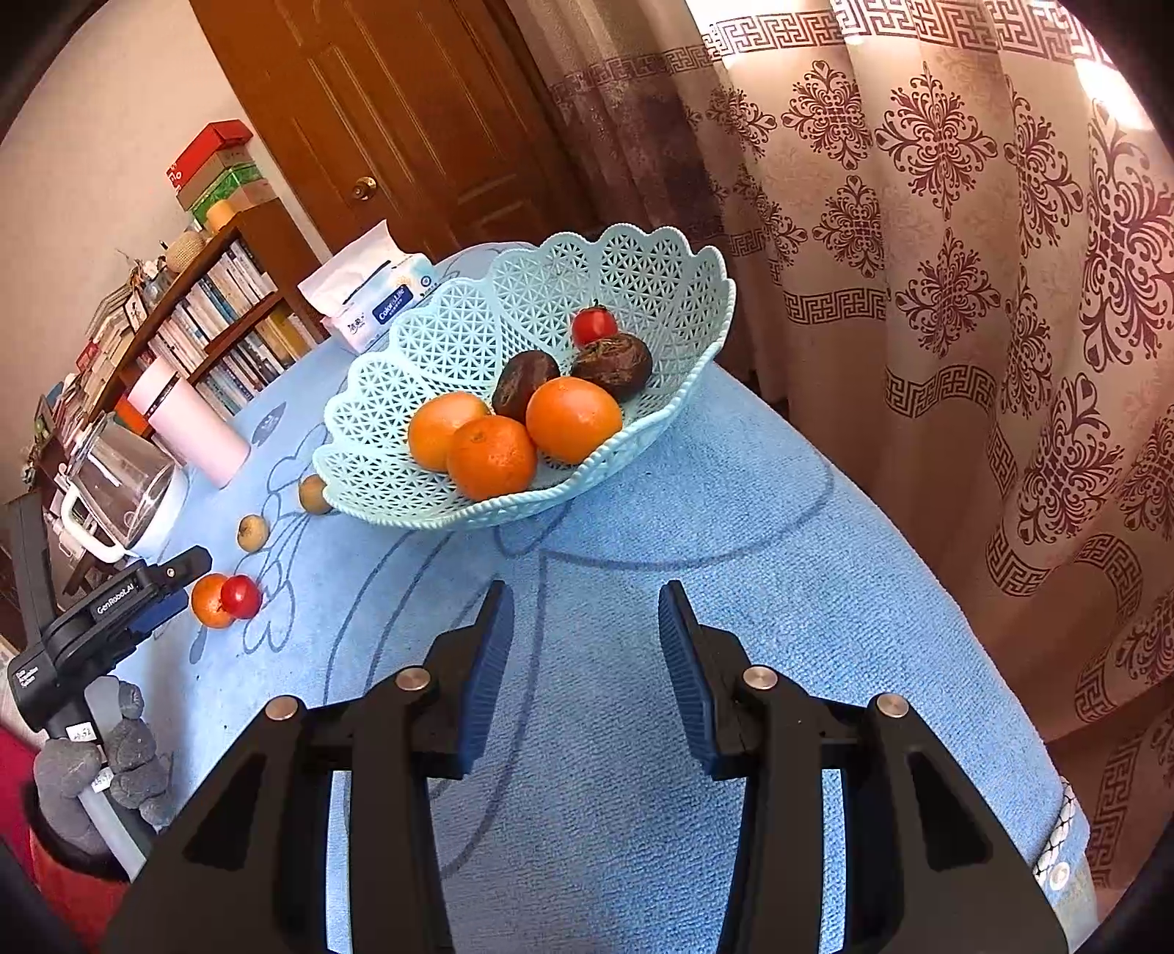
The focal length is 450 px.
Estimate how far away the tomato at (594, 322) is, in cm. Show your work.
True span ≈ 2.4 cm
Opposite edges: (571, 332), (613, 316)
Apparent span = sqrt((613 - 571)^2 + (332 - 316)^2) = 45 px
Depth = focal length * true span / apparent span = 450 * 2.4 / 45 = 24.0 cm
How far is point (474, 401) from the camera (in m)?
0.213
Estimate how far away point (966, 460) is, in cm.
41.5
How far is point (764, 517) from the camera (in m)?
0.148
